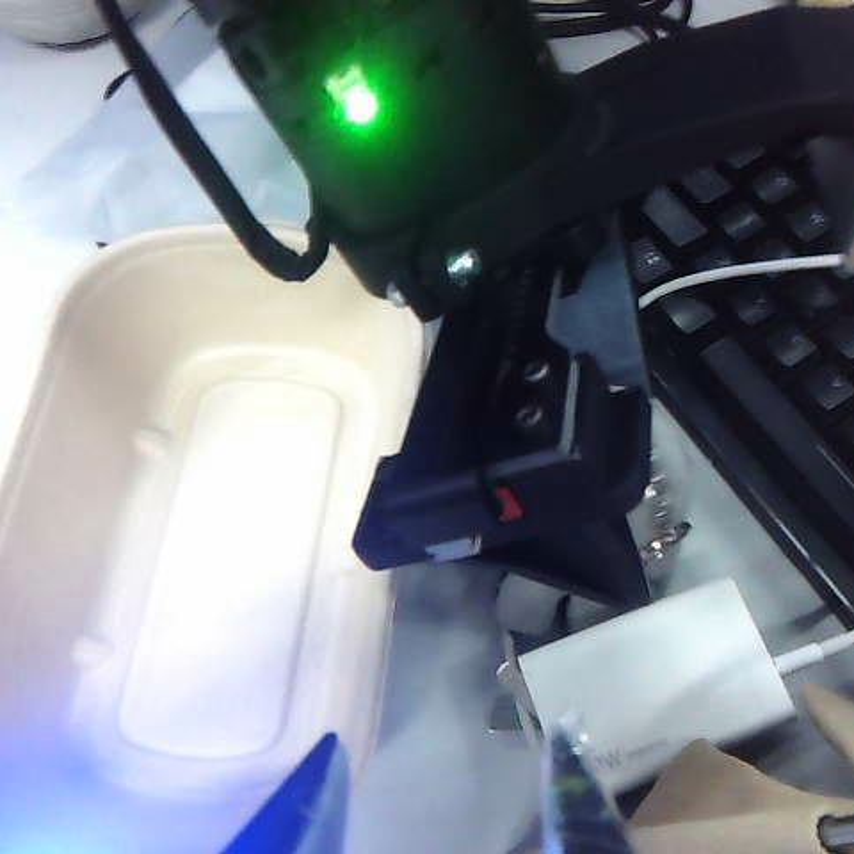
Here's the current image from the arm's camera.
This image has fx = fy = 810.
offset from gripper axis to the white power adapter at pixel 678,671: Right by 5 centimeters, then down by 9 centimeters.
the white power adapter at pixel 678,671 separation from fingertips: 14 centimeters.
